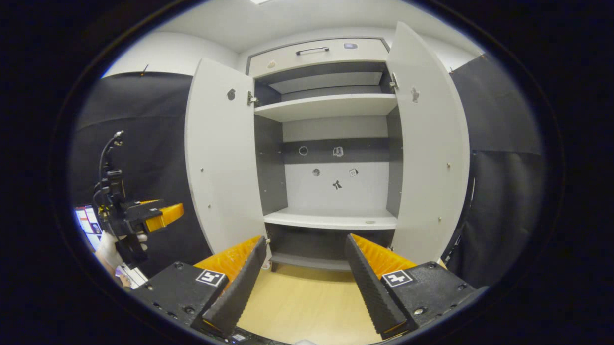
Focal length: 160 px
Estimate the true distance between the spot at <220, 96> and the spot at <321, 67>. No need to be exact. Say it as you would aloud.
thirty-five centimetres
Camera distance of the spot at <306, 256>? No need to be exact. Say it as you would aloud.
sixty-four centimetres
Work out how far the spot at <321, 67> is from the camera's viewpoint. No need to be exact. Say it as you would aloud.
forty-three centimetres
Estimate, in the real 3D scene, the distance from the spot at <198, 273> to the spot at <216, 159>. No need to be exact. Say it as you would aloud.
thirty-seven centimetres
Figure out whether the spot at <216, 159> or the spot at <246, 284> is nearer the camera.
the spot at <246, 284>
